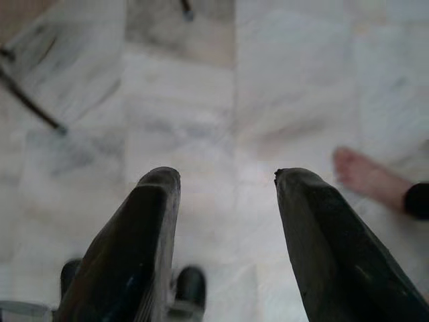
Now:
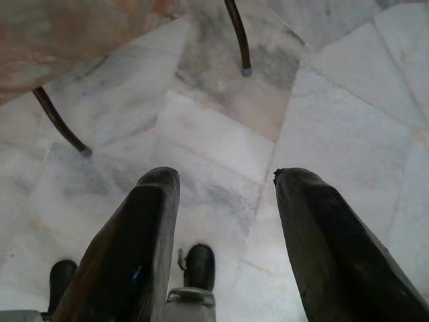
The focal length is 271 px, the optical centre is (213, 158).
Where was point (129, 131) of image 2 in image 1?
[97, 100]
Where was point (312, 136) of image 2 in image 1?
[266, 55]
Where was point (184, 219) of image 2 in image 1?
[171, 161]
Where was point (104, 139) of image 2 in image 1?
[75, 113]
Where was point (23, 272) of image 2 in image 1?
[33, 256]
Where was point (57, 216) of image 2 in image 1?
[51, 196]
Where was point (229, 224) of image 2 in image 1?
[214, 153]
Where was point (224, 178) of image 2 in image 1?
[197, 114]
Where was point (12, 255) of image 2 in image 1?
[18, 245]
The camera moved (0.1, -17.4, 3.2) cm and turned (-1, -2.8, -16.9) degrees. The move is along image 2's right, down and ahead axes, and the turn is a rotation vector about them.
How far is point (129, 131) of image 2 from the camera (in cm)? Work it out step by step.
Same point in image 1: (97, 100)
Lens distortion: small
Corrected for the turn = (97, 100) rotated by (1, 2.8, 16.9) degrees = (134, 67)
Shift in y = 67 - 131 = -64 px
Pixels from centre = 67 - 158 = -91 px
Depth = (focal length * move down - pixels from centre * move ahead) / shift = (271 * (-17.4) - (-91) * 3.2) / (-64) = (-4715.4 - (-291.2)) / (-64) = -4424.2 / (-64) = 69.1 cm
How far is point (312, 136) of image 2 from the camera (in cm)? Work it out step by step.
Same point in image 1: (266, 55)
Lens distortion: small
Corrected for the turn = (266, 55) rotated by (1, 2.8, 16.9) degrees = (309, 70)
Shift in y = 70 - 136 = -66 px
Pixels from centre = 70 - 158 = -88 px
Depth = (focal length * move down - pixels from centre * move ahead) / shift = (271 * (-17.4) - (-88) * 3.2) / (-66) = (-4715.4 - (-281.6)) / (-66) = -4433.8 / (-66) = 67.2 cm
